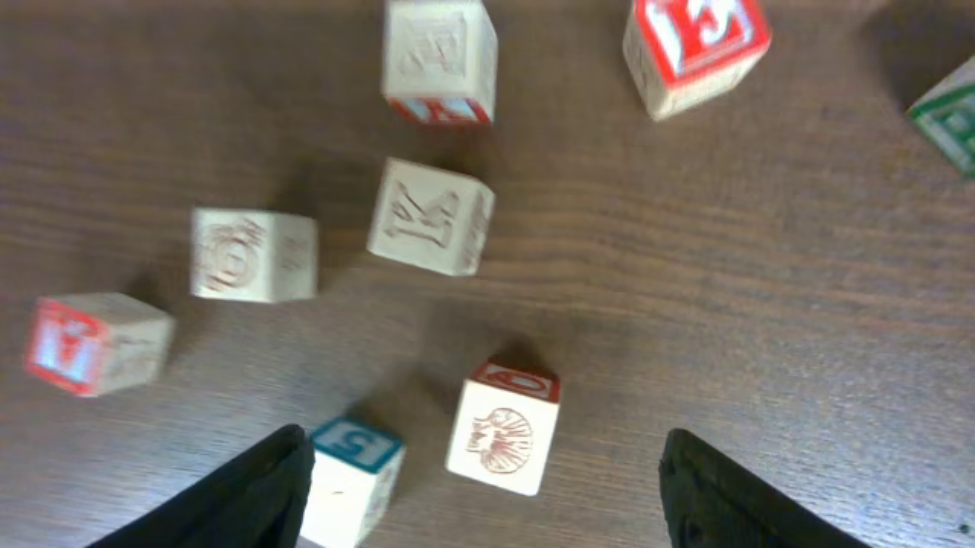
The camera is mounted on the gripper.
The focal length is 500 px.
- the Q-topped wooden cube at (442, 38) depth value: 6.1 inches
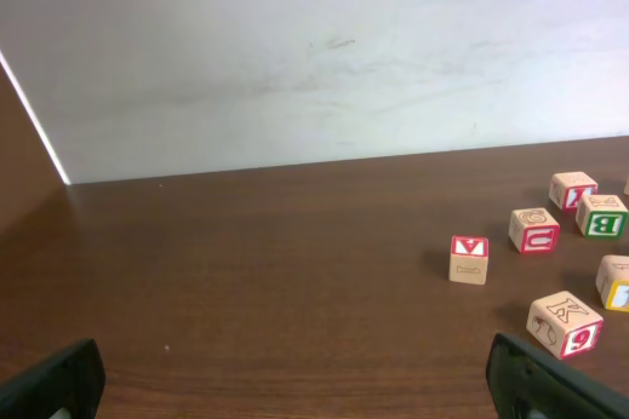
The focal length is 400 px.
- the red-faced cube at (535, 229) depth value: 14.0 inches
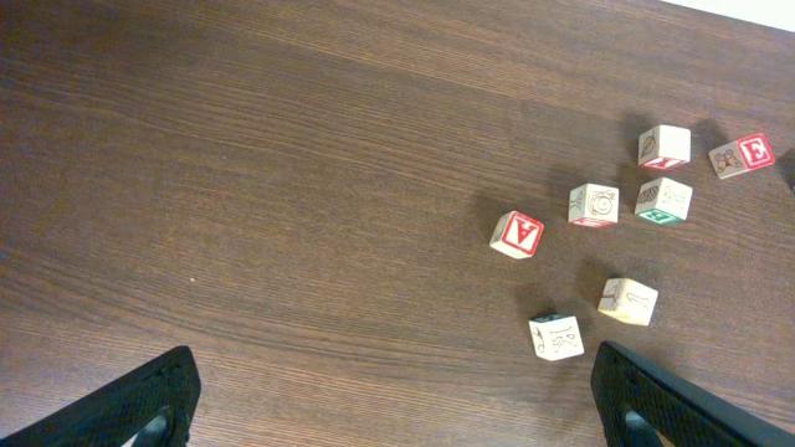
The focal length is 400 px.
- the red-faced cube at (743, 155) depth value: 14.5 inches
